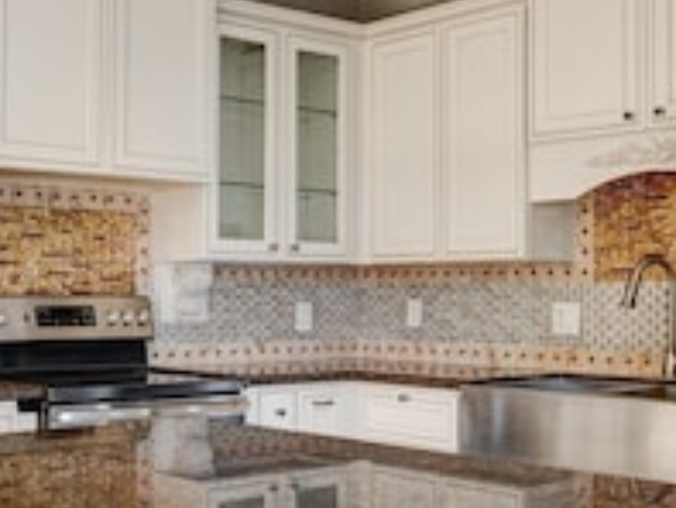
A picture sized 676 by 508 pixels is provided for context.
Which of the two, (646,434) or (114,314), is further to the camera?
(114,314)

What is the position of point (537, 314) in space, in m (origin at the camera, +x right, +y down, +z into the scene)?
(0.75, 0.23, 4.75)

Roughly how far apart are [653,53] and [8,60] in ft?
6.64

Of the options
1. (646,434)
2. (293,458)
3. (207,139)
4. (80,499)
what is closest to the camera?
(80,499)

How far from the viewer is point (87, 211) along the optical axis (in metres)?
4.47

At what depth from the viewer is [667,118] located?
393 centimetres

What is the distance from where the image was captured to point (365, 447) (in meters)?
2.26

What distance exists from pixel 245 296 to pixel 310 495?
3285 mm

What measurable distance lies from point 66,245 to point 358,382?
1.19m

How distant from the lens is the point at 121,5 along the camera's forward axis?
411cm

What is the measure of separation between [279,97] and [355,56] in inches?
17.5

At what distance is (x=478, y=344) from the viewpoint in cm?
497

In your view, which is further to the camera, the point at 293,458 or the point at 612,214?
the point at 612,214

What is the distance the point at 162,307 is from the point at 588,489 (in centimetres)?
300

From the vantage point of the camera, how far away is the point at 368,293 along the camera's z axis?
542 centimetres

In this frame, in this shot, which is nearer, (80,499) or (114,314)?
(80,499)

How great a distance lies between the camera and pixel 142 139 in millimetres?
4179

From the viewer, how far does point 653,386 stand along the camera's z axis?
417 centimetres

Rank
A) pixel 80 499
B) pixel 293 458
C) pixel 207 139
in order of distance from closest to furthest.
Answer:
pixel 80 499, pixel 293 458, pixel 207 139

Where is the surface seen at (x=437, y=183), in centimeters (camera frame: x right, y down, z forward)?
(37, -26, 473)

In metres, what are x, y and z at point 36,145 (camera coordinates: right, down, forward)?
(-0.98, -0.35, 3.89)

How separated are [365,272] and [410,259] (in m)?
0.61

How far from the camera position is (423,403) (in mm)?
4367
